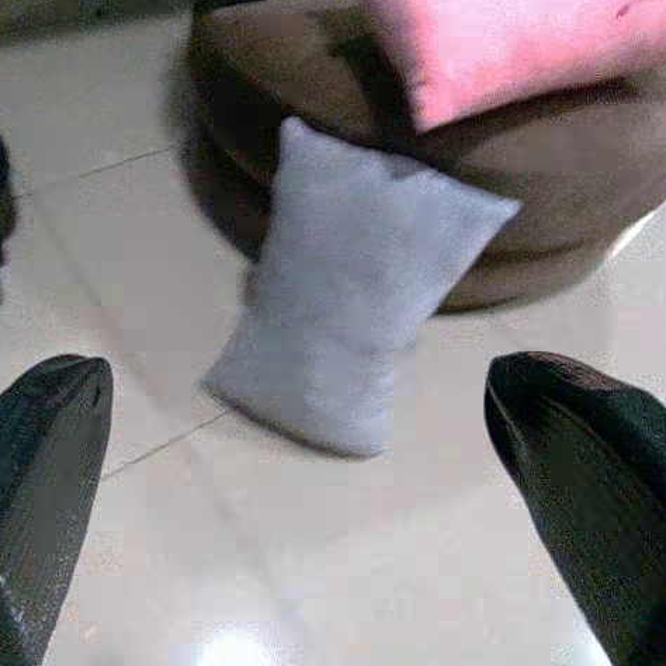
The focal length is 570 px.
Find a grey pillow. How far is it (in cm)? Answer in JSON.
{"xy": [353, 284], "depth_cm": 66.2}
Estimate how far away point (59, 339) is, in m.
0.850
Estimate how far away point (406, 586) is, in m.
0.703
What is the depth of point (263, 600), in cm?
67.7
